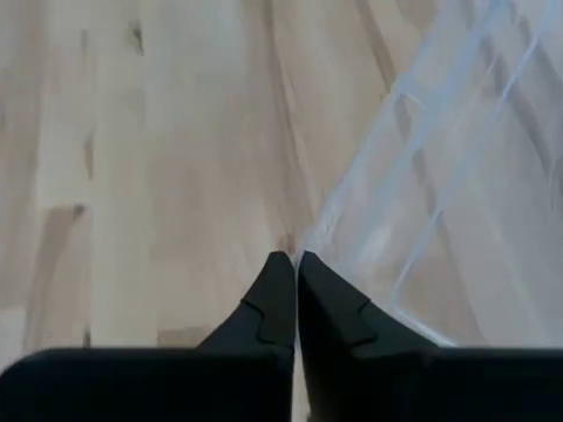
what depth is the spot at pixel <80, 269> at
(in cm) 27.0cm
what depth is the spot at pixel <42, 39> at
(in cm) 34.8cm
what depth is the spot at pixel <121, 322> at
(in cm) 26.0cm
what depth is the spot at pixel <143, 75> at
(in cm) 34.2cm
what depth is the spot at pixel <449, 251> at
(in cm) 30.8cm
